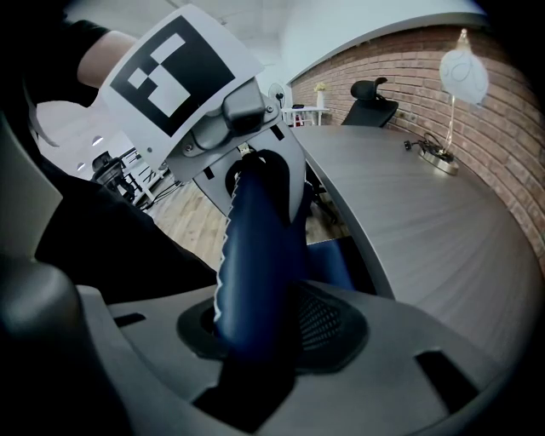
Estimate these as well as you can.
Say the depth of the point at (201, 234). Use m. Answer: It's roughly 1.111 metres from the lens.
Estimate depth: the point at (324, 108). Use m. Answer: It's about 1.334 metres away.
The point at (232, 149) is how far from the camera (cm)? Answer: The depth is 9.9 centimetres.
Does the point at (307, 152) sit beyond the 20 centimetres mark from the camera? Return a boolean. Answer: true
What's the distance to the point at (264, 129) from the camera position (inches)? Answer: The depth is 3.7 inches.
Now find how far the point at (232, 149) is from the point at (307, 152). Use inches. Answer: Around 9.2 inches, point to point.
